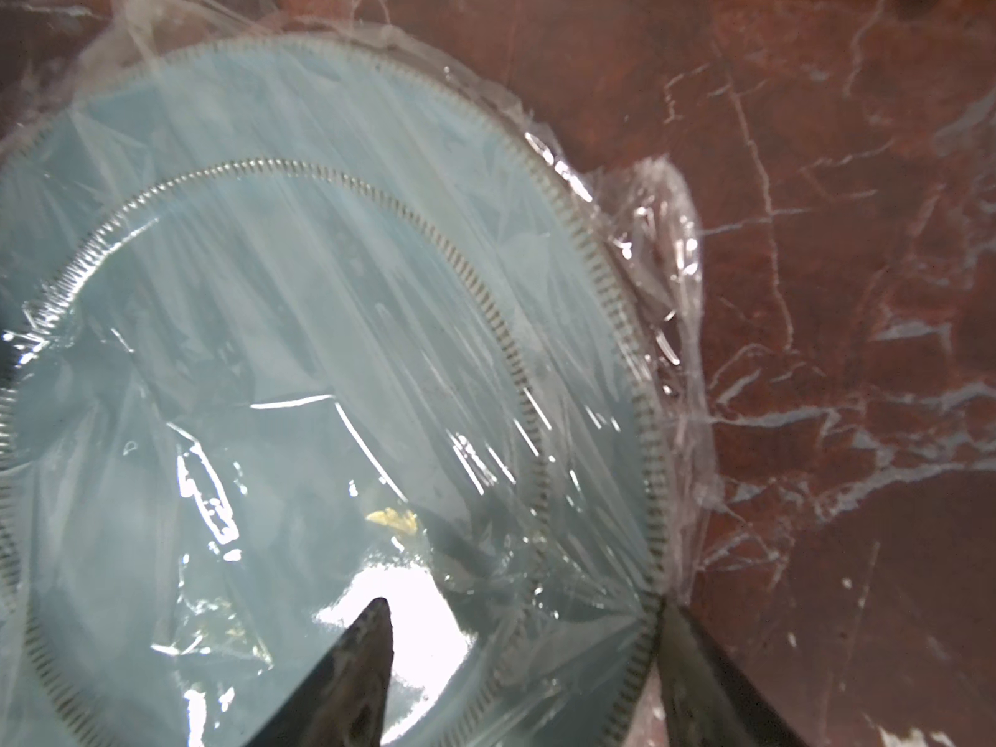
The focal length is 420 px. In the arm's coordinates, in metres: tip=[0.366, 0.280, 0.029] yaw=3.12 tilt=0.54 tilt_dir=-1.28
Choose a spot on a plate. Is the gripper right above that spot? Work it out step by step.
Plate: pixel (299, 291)
Where the gripper would land: (532, 585)
Gap right in the picture ≈ -0.065 m
Gap up in the picture ≈ 0.074 m
Picture right, in the arm's axes = (cos(yaw), sin(yaw)) = (cos(3.12), sin(3.12)) = (-1.000, 0.022)
Picture up, in the arm's axes = (-sin(yaw), cos(yaw)) = (-0.022, -1.000)
Move = gap right × picture right + gap up × picture up = -0.065 × (-1.000, 0.022) + 0.074 × (-0.022, -1.000) = (0.063, -0.075) m
Goal = tip + move = (0.366, 0.280) + (0.063, -0.075) = (0.429, 0.205) m
Length of the move = √(0.063² + (-0.075)²) = 0.098 m
Lined up (within 0.02 m)? 0.098 ≥ 0.02, so no
